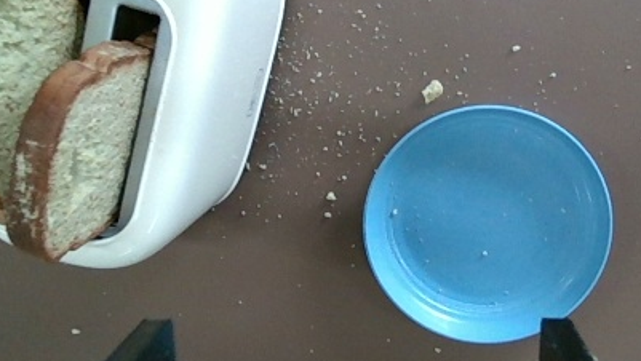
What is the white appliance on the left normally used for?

Toasting bread

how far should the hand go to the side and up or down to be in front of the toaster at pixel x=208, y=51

0.098 meters to the left / 0.072 meters up

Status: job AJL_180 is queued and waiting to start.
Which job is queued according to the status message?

AJL_180

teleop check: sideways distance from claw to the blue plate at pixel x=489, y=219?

0.084 meters to the right

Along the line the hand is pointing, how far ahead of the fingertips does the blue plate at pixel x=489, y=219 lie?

0.339 meters

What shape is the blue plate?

Round

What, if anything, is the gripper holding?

The gripper is not holding anything.

